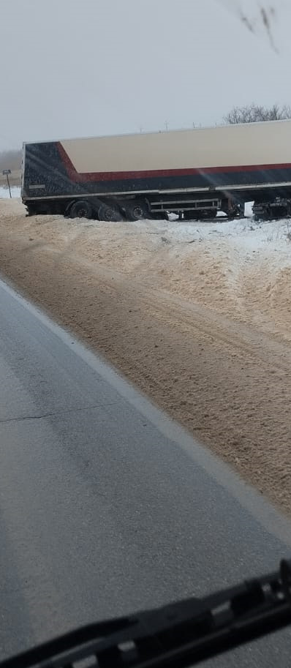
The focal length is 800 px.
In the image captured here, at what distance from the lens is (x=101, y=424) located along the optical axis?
5.98 metres

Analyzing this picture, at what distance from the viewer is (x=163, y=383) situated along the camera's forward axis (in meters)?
6.86

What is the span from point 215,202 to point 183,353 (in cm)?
2035

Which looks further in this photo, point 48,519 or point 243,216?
point 243,216

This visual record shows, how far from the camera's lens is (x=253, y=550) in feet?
12.9

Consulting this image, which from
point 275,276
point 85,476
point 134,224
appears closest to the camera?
point 85,476

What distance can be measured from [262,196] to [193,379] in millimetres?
20875

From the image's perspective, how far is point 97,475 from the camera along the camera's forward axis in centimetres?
505

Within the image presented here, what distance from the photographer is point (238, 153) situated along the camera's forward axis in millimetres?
26446

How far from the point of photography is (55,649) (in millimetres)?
1514

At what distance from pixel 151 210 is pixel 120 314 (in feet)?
61.4

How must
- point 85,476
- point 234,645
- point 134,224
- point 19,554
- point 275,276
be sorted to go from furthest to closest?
point 134,224 > point 275,276 > point 85,476 > point 19,554 > point 234,645

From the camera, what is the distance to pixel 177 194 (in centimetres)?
2782

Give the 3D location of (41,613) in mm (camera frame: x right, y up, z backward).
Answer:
(-442, -1172, -3571)

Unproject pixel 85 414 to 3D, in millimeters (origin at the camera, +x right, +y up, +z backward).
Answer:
(-456, -604, -6267)

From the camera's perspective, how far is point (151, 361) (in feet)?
24.9

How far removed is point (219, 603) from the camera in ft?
4.95

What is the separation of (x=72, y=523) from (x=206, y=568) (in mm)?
928

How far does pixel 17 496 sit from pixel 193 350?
3.31 meters

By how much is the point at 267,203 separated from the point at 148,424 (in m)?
21.9

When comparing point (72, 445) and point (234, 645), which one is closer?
point (234, 645)

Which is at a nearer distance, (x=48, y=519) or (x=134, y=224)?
(x=48, y=519)

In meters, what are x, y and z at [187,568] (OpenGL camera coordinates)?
(0.19, -1.06, -3.82)
